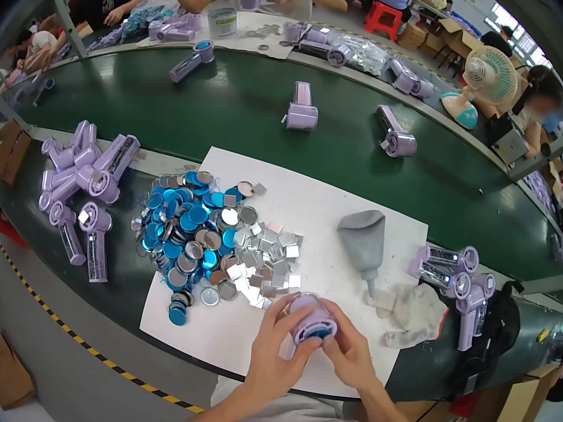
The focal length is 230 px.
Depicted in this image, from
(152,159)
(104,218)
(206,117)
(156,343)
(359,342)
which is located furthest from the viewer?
(206,117)

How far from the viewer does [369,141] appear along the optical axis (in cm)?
47.5

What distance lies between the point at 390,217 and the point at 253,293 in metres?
0.292

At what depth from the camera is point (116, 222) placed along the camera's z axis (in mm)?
364

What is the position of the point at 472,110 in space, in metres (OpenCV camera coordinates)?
(0.677, -0.373, 0.530)

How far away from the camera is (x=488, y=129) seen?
1.884ft

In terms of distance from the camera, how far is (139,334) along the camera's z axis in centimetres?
30.4

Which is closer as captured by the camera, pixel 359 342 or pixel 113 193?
pixel 359 342

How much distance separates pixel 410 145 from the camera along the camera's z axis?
0.432 metres

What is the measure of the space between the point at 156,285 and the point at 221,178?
0.735 ft

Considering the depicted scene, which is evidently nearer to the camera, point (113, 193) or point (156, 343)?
point (156, 343)

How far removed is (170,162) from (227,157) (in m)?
0.114

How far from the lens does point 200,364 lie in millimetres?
302

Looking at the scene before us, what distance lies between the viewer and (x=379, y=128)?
49.8 centimetres

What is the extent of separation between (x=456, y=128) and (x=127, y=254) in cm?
95.3

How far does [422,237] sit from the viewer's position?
0.403 meters

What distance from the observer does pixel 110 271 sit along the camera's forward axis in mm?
337

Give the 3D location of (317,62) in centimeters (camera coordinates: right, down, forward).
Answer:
(10.2, -42.8, 54.1)

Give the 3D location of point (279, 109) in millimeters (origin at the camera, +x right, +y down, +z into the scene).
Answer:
(-5, -238, 494)

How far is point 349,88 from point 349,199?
0.374 meters

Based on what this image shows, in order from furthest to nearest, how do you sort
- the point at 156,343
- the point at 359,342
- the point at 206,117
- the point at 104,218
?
the point at 206,117 > the point at 104,218 > the point at 156,343 > the point at 359,342

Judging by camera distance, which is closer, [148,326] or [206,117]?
[148,326]

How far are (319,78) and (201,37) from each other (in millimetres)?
435
